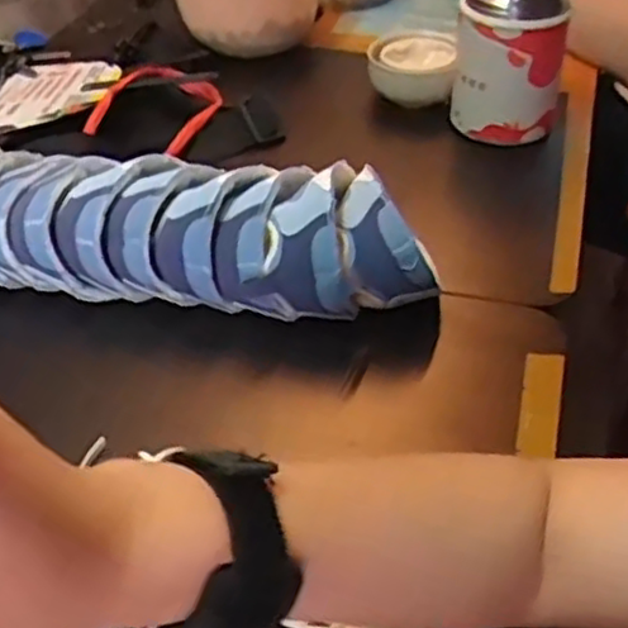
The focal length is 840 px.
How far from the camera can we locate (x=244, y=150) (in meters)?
0.752

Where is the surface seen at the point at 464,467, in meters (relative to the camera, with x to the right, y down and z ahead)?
(0.066, 0.068, 0.370)

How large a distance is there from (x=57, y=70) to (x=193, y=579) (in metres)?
0.688

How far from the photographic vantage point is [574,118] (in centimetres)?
87.7

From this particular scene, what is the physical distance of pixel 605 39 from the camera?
0.799 metres

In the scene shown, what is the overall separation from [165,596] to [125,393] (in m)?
0.376

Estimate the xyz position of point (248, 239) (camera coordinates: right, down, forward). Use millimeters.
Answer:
(-42, -48, 540)

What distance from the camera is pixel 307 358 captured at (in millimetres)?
579

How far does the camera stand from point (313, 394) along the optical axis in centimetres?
56.2

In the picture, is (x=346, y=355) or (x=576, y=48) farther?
(x=576, y=48)

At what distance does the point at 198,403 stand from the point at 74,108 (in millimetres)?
315

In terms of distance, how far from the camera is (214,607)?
0.879 feet

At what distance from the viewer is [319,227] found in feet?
1.747

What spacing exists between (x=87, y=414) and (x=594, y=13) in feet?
1.912

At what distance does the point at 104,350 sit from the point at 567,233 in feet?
1.981

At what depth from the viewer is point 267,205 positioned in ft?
1.769

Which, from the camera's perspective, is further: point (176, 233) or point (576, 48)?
point (576, 48)

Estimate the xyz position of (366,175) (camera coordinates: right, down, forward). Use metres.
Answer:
(0.035, -0.093, 0.558)

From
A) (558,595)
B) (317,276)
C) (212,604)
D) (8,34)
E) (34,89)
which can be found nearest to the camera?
(212,604)

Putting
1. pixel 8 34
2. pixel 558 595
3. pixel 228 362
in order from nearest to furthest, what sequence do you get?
pixel 558 595
pixel 228 362
pixel 8 34

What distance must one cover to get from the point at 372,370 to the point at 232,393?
99 mm

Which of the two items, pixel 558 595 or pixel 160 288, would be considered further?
pixel 160 288

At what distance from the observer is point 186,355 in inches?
23.56
